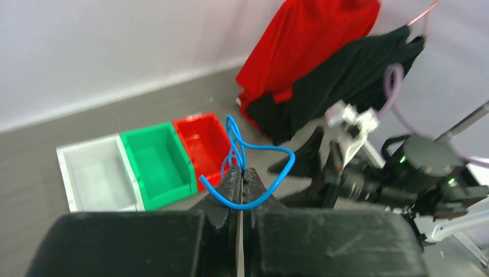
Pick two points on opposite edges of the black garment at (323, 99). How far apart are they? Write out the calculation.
True size ≈ 47.5 cm
Edge pixels: (267, 135), (423, 39)
Size in pixels = √((423 - 267)² + (135 - 39)²) = 183 px
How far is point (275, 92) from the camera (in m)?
0.83
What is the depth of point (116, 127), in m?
0.66
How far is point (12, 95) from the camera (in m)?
0.54
